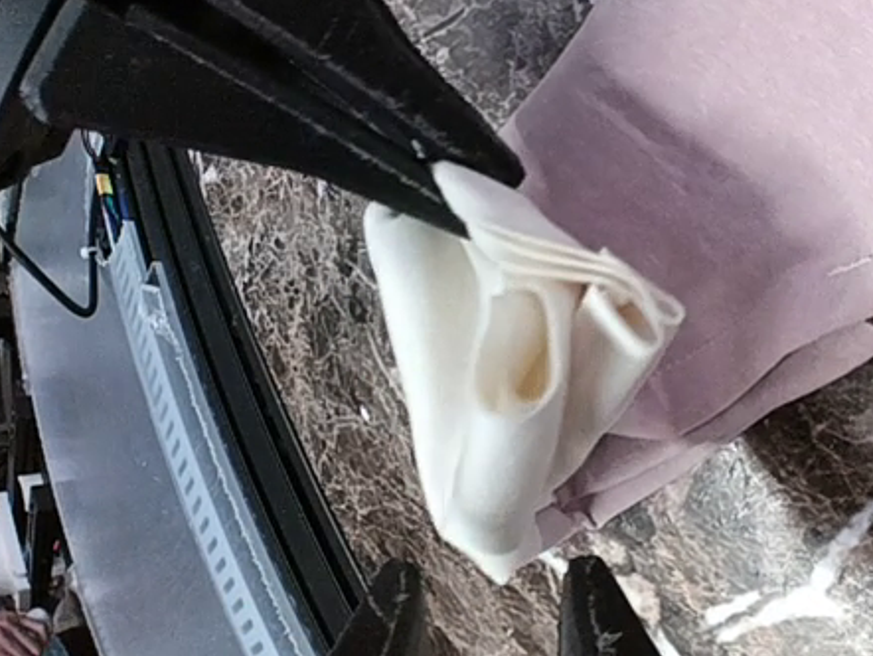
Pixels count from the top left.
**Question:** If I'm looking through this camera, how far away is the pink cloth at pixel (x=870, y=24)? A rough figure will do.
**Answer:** 102 millimeters

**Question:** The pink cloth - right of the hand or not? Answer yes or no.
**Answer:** Yes

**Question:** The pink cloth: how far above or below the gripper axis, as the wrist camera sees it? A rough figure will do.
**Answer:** Up 84 millimeters

